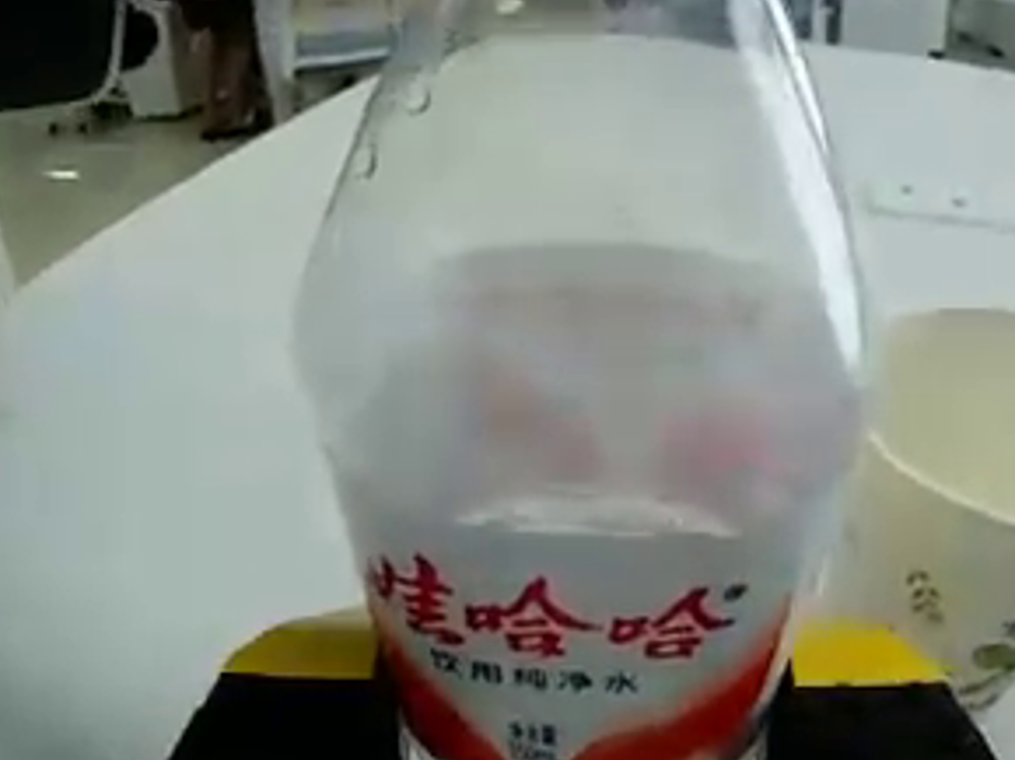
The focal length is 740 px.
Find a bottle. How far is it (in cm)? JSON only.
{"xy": [579, 334], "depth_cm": 5.6}
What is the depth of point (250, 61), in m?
3.062
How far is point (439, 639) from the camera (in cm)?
6.8
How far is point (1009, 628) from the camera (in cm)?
10.3
